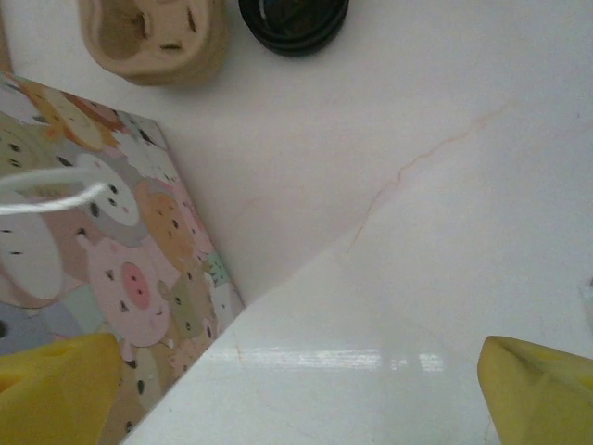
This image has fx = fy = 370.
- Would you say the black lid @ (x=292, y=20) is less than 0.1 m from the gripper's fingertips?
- no
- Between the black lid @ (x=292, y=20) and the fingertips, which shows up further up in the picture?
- the black lid @ (x=292, y=20)
